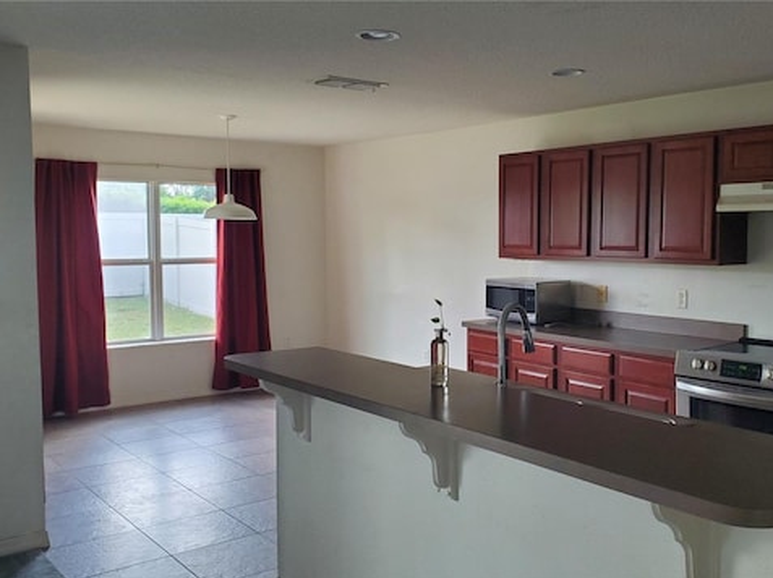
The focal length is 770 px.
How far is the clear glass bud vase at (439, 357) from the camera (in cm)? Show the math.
Edge pixels: (439, 327), (439, 387)
True size ≈ 20.5 cm
Size in pixels = 387 − 327 = 60 px
Depth = focal length × true size / size in pixels = 770 × 20.5 / 60 = 263.1 cm
